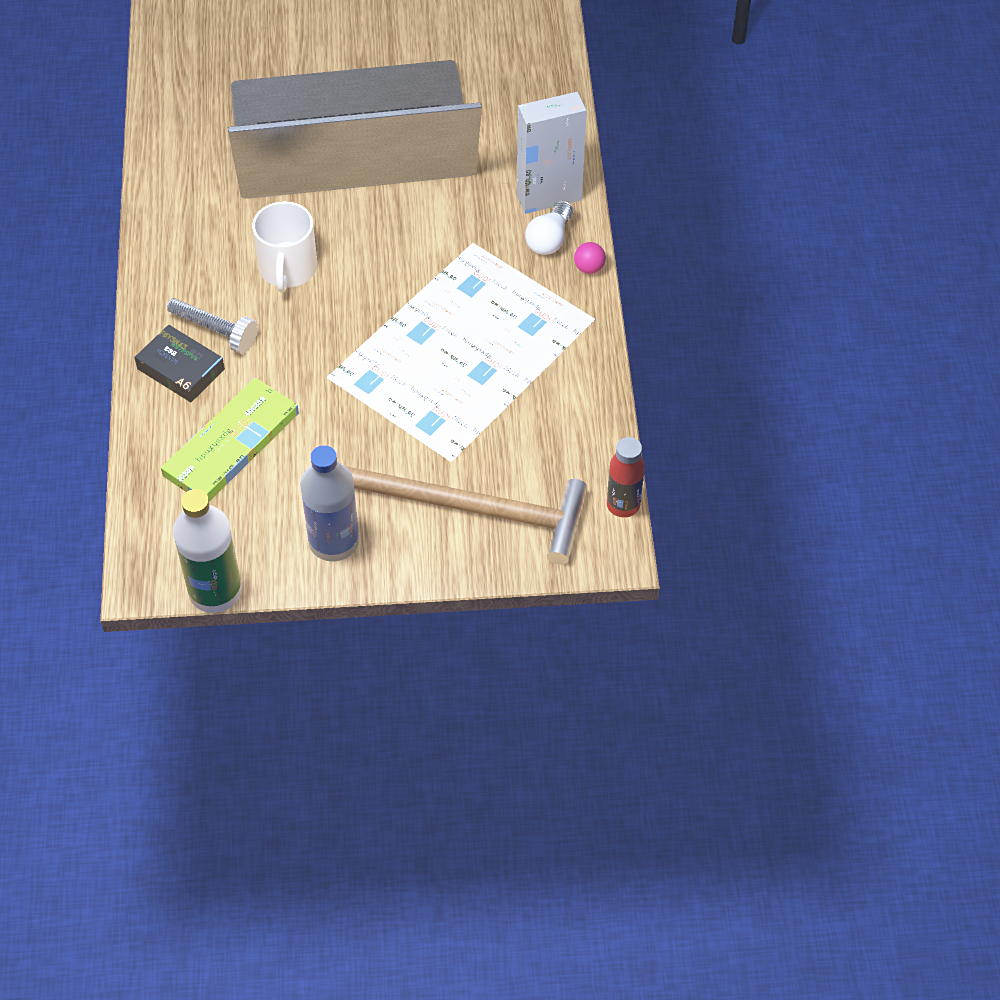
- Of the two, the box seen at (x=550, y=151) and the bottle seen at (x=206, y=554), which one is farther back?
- The box sits farther back.
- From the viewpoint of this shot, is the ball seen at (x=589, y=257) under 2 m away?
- No
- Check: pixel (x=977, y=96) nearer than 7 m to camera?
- Yes
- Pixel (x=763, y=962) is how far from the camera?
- That's 2.95 m.
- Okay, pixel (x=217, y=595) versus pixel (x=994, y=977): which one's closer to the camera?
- Pixel (x=217, y=595), it seems.
